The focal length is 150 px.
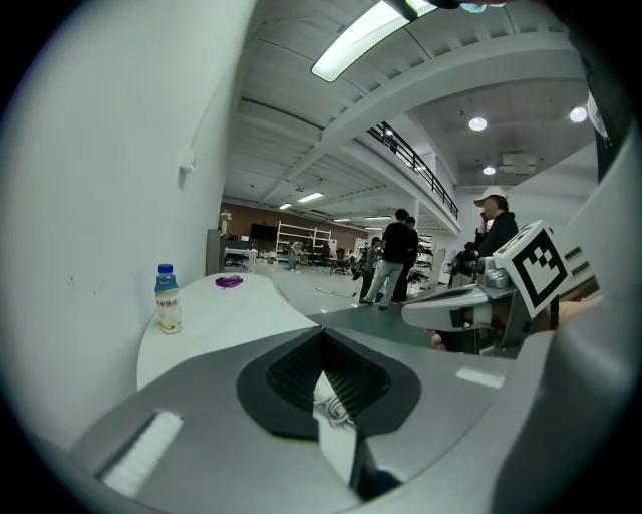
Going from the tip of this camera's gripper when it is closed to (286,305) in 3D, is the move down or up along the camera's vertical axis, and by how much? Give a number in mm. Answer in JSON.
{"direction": "down", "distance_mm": 192}

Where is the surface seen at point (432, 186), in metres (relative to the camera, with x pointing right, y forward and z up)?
(3.583, 3.887, 2.122)

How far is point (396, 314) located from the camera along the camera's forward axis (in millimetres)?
2465

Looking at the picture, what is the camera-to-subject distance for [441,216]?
4110mm

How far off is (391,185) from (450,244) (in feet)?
17.224

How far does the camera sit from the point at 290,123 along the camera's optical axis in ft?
5.044

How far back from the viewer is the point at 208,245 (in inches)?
54.15

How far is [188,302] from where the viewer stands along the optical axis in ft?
1.600

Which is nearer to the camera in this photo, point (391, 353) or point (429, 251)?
point (391, 353)

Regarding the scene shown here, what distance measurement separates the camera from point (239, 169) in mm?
3166

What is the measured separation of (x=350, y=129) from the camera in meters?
1.394

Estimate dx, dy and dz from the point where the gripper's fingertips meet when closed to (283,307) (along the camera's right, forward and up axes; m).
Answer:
(-0.170, 0.542, -0.193)

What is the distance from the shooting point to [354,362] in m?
0.073

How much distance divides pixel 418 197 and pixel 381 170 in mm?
1506

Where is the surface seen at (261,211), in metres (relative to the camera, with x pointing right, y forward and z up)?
(-2.206, 5.452, 1.605)

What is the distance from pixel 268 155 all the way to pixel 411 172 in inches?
116.37

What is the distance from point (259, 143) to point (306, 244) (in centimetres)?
403.7

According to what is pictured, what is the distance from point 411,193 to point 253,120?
3208mm

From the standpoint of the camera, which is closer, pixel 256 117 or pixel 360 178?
pixel 256 117

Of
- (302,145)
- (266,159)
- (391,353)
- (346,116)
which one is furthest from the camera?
(266,159)

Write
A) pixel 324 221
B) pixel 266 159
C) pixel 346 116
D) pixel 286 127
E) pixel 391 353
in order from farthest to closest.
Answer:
pixel 324 221 > pixel 266 159 > pixel 286 127 > pixel 346 116 > pixel 391 353

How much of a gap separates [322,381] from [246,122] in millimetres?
2756

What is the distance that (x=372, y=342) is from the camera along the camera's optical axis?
82mm

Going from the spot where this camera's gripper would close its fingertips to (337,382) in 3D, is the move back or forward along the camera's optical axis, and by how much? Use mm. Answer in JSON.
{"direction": "back", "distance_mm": 25}

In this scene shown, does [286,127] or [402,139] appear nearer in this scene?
[286,127]

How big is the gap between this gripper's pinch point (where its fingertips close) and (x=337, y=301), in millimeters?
3415

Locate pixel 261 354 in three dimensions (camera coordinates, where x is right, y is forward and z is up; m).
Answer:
(-0.030, 0.067, -0.053)
